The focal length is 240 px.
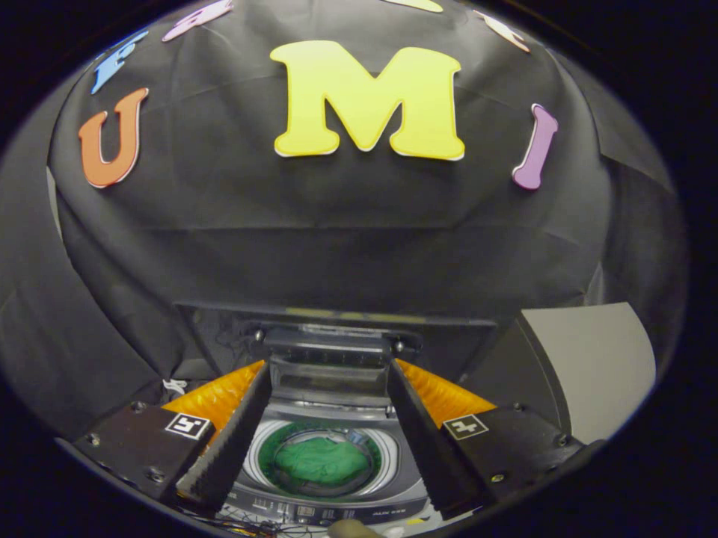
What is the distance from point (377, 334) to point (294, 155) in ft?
1.221

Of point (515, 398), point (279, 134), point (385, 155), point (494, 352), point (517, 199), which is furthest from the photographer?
point (517, 199)

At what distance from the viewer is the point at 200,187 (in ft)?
1.364

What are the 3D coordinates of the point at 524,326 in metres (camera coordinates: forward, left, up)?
(0.246, -0.208, -0.078)

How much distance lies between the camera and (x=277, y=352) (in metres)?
0.241

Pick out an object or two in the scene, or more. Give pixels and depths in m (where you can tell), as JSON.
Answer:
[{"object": "black cloth wall", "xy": [328, 223], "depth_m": 0.515}, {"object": "dark ledge", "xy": [336, 314], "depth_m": 0.239}, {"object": "small top-loading washing machine", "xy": [328, 504]}, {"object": "lid", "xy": [328, 358], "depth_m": 0.242}, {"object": "green garment", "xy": [322, 462], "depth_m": 0.500}]

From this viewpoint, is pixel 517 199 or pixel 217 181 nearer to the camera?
pixel 217 181

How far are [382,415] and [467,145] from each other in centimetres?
60.0

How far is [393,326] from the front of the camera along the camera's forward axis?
241 mm

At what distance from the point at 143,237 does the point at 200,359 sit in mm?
775

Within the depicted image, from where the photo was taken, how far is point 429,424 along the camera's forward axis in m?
0.078

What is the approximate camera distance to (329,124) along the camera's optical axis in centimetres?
35.6

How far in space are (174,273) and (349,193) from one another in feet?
1.816

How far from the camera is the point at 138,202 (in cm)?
39.7

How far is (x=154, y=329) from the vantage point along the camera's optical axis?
0.715m

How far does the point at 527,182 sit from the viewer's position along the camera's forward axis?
49.8 cm

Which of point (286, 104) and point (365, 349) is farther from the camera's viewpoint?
point (286, 104)

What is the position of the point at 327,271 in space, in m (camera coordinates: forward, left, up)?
(0.608, 0.077, -0.007)
